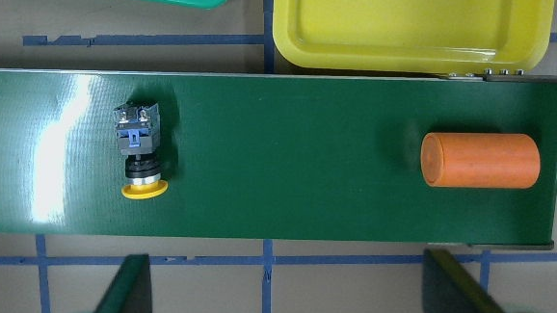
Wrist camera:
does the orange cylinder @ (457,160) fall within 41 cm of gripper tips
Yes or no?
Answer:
yes
